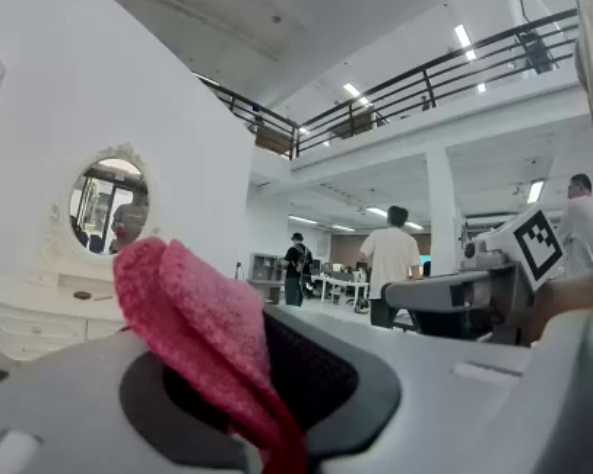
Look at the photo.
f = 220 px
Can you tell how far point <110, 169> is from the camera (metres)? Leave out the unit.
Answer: 0.96
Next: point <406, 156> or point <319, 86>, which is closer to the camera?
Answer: point <406, 156>
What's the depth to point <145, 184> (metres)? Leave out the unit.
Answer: 1.12
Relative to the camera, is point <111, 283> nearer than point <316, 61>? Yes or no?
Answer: Yes
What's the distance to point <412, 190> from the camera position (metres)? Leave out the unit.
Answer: 4.50
